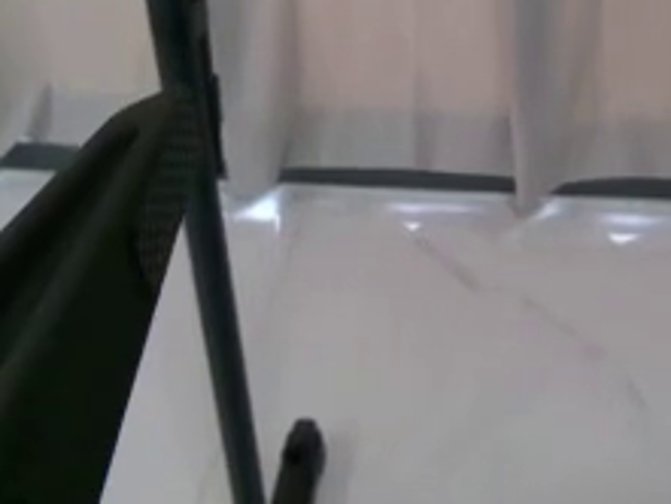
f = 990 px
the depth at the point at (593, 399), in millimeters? Around 1082mm.
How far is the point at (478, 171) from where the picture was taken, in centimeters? Roughly 139.3cm from the viewpoint.
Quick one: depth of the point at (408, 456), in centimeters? Its depth is about 103.7cm.
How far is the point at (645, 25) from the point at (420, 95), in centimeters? Approximately 32.8cm.
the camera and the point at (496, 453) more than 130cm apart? no
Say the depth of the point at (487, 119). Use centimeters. I'd say 136.1cm.
